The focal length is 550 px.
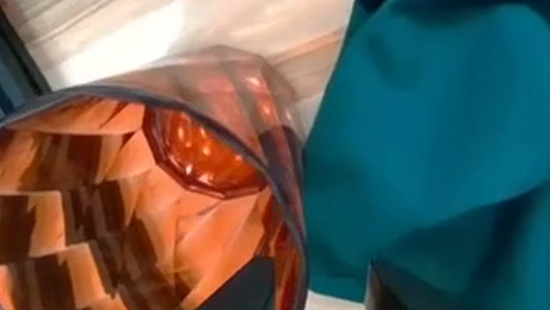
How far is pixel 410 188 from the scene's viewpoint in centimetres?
17.7

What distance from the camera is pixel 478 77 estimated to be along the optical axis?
172 mm

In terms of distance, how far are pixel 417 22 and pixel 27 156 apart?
0.127 meters

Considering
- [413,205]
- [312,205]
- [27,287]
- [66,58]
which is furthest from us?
[66,58]

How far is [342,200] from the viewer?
0.194 metres

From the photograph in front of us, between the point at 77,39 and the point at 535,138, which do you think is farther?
the point at 77,39

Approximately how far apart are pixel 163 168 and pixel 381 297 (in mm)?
156

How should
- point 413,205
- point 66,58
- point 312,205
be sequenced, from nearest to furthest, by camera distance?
1. point 413,205
2. point 312,205
3. point 66,58

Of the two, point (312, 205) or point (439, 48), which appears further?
point (312, 205)

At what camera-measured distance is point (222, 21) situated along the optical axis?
21.5cm

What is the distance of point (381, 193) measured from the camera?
0.182 meters

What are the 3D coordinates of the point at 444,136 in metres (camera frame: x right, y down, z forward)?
(0.054, -0.006, 0.175)

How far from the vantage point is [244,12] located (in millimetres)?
213

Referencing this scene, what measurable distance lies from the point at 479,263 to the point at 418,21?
10.8cm

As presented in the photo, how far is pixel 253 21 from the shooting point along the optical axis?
0.213 metres

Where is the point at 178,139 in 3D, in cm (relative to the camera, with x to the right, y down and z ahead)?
(-4.0, -0.6, 22.9)

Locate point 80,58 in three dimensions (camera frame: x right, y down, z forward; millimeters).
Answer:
(-80, -39, 228)

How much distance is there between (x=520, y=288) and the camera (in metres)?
0.211

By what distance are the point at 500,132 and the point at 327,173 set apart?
0.196ft

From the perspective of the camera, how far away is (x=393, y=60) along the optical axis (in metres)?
0.185

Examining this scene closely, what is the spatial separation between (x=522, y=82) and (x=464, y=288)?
0.107m

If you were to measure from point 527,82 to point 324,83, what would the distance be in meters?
0.079

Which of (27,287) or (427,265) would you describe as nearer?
(27,287)
